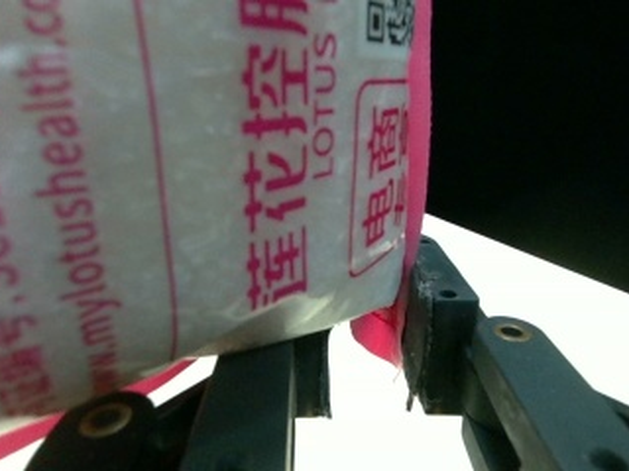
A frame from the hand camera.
Estimate how far from the lens the packet seen at (x=152, y=167) is. Answer in a sentence. From where the picture was taken, the packet seen at (x=152, y=167) is about 5.1cm away.
Which one is closer up, the point at (x=572, y=342) or the point at (x=238, y=301)? Answer in a sentence. Looking at the point at (x=572, y=342) and the point at (x=238, y=301), what sits nearer the lens is the point at (x=238, y=301).
What's the distance from my viewpoint to the point at (x=608, y=381)? Answer in a sentence. In this image, the depth of the point at (x=608, y=381) is roughly 21.5cm.
Checking: how far is the point at (x=289, y=352) from my camera right now? Answer in a sentence. Measured from the camera, the point at (x=289, y=352) is 6.9cm away.
What's the depth to the point at (x=449, y=279)? Answer in a sentence. The point at (x=449, y=279) has a depth from the camera of 8.1cm.
Report the depth value at the point at (x=337, y=134). Answer in a sentence. Along the camera's viewing axis, the point at (x=337, y=134) is 6.3cm out.
Give me the range from the camera to the point at (x=67, y=275). Answer in a sentence. The distance between the lens and the point at (x=67, y=275) is 5.1cm.
Estimate the true distance between the point at (x=289, y=352) and the point at (x=572, y=342). Answer in a sentence. The segment joining the point at (x=289, y=352) and the point at (x=572, y=342) has a length of 23.2cm.
